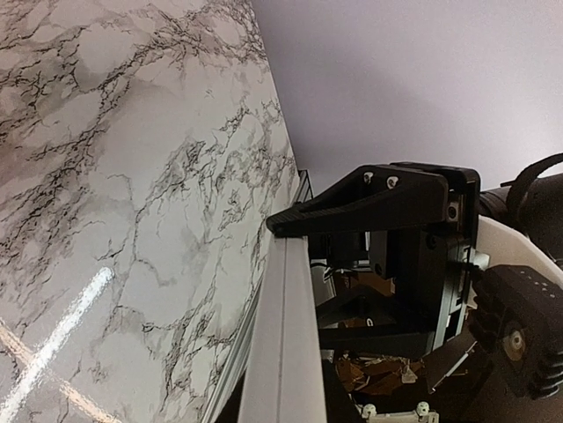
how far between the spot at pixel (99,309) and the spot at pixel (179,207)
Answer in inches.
Close to 4.9 in.
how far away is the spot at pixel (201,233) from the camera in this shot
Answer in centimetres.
Looks like 30.1 cm.
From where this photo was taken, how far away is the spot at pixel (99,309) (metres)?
Depth: 0.174 m.
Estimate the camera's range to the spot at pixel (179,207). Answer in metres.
It's about 0.271 m away.
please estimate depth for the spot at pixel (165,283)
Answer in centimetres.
Maybe 24.4 cm.
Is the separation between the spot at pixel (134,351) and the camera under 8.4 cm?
no
